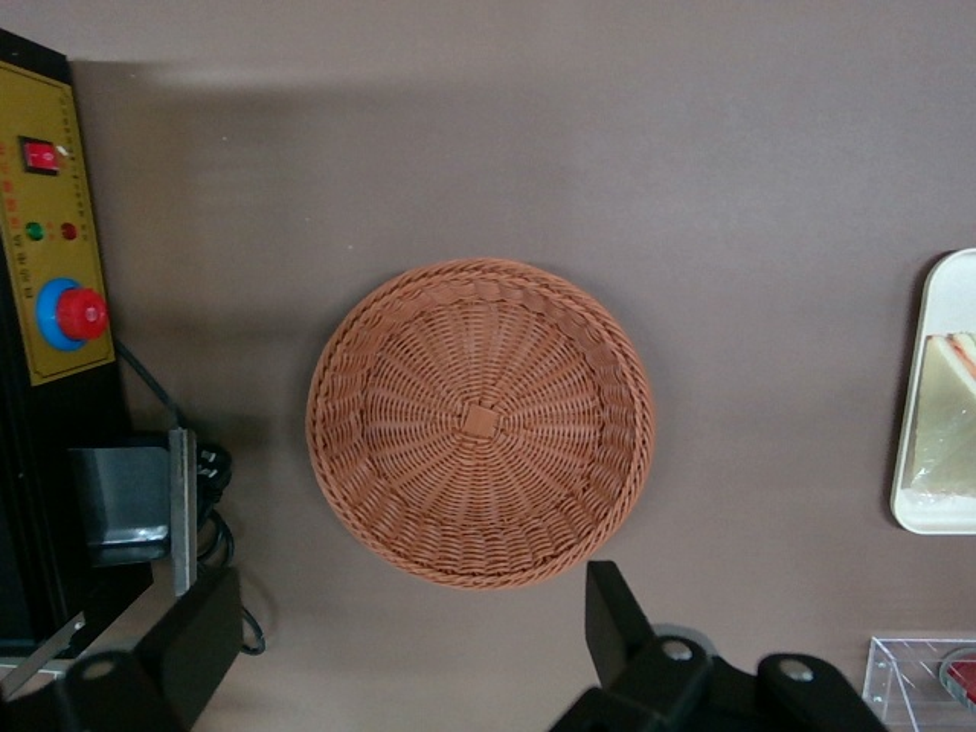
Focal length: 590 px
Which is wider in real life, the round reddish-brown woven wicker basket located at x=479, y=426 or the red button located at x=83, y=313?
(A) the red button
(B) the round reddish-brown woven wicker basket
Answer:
B
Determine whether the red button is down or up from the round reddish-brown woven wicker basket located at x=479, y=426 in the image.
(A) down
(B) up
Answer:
B
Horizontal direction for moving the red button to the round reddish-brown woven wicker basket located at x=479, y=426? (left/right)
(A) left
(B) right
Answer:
B
